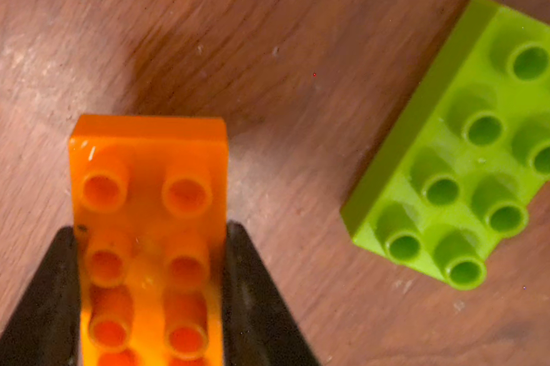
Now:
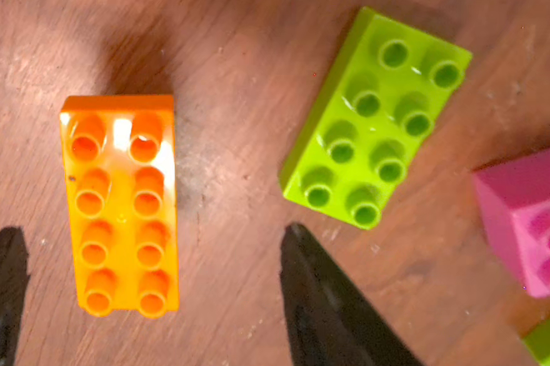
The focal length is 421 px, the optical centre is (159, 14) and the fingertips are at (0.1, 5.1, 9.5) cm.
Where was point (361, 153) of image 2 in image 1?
[464, 191]
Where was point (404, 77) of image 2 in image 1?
[534, 93]
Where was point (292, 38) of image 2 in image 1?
[373, 36]
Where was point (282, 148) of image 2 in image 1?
[349, 177]
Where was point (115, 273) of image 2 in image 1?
[138, 357]
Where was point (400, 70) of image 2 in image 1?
[536, 84]
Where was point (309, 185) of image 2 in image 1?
[392, 231]
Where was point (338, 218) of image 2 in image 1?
[423, 272]
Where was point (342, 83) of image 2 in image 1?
[445, 98]
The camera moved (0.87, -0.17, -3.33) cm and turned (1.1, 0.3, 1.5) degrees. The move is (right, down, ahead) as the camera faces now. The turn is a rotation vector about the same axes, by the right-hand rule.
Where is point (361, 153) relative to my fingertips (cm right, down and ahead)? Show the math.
In image 1: (464, 191)
Lens distortion: small
Without the rotation = (464, 191) rotated by (-1.1, -0.3, -1.5) degrees = (468, 192)
Shift in x = 468 - 361 = 107 px
Pixels from centre = 468 - 159 = 309 px
Depth = (focal length * move right - pixels from centre * move ahead) / shift = (421 * 0.87 - 309 * (-3.33)) / 107 = (366.27 - (-1028.97)) / 107 = 1395.24 / 107 = 13.0 cm
Right of the camera ≈ 6.3 cm
Down from the camera ≈ 4.1 cm
From the fingertips = (right, down, depth) - fingertips = (6.3, 4.1, 13.0) - (0.1, 5.1, 9.5) = (6.2, -1.0, 3.5) cm
Is that point where the fingertips would close? no
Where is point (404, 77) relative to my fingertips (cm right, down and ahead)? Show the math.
In image 1: (534, 93)
Lens distortion: small
Without the rotation = (534, 93) rotated by (-1.1, -0.3, -1.5) degrees = (533, 91)
Shift in x = 533 - 404 = 129 px
Pixels from centre = 533 - 159 = 374 px
Depth = (focal length * move right - pixels from centre * move ahead) / shift = (421 * 0.87 - 374 * (-3.33)) / 129 = (366.27 - (-1245.42)) / 129 = 1611.69 / 129 = 12.5 cm
Right of the camera = (x - centre x) * depth / focal length = (404 - 159) * 12.5 / 421 = 7.3 cm
Down from the camera = (y - centre y) * depth / focal length = (77 - 14) * 12.5 / 421 = 1.9 cm
From the fingertips = (right, down, depth) - fingertips = (7.3, 1.9, 12.5) - (0.1, 5.1, 9.5) = (7.2, -3.2, 3.0) cm
Is that point where the fingertips would close? no
